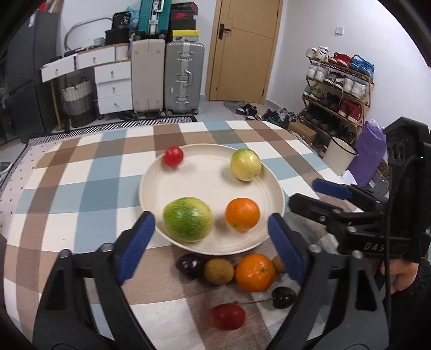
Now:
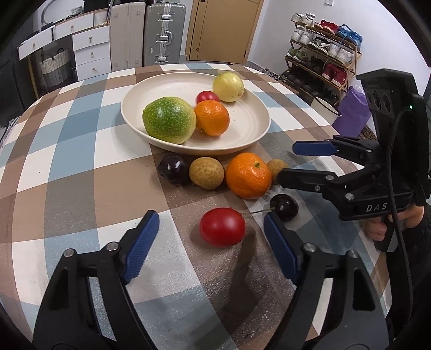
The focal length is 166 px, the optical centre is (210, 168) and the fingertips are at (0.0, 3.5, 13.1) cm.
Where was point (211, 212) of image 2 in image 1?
[219, 308]
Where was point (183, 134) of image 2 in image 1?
[200, 238]
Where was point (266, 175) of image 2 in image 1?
[270, 277]
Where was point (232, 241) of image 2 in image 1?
[234, 327]
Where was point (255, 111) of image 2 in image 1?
[270, 190]
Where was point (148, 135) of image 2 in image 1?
[168, 237]
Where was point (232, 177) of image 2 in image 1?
[240, 278]
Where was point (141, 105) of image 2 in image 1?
[160, 191]
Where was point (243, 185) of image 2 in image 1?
[249, 286]
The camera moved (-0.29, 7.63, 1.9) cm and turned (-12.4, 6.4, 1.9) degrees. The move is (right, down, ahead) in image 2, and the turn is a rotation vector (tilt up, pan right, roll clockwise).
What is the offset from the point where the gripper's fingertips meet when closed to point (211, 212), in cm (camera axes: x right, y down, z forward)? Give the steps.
Match in image 1: (219, 308)
Lens distortion: too large to triangulate
Depth ≈ 13.2 cm
Right of the camera = (x - centre x) · depth / focal length = (211 - 210) · 13.2 / 166 = 0.1 cm
Down from the camera = (y - centre y) · depth / focal length = (212 - 168) · 13.2 / 166 = 3.5 cm
From the fingertips = (right, down, depth) - fingertips = (0.1, 3.5, 13.2) - (0.0, 3.5, 13.1) = (0.1, 0.0, 0.1) cm
Between the fingers? yes
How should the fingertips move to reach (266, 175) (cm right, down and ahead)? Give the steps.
Match in image 1: (270, 277)
Lens distortion: too large to triangulate
Depth ≈ 15.5 cm
Right of the camera ≈ 5.4 cm
Down from the camera ≈ 0.7 cm
From the fingertips = (right, down, depth) - fingertips = (5.4, 0.7, 15.5) - (0.0, 3.5, 13.1) = (5.4, -2.8, 2.4) cm
Between the fingers? no
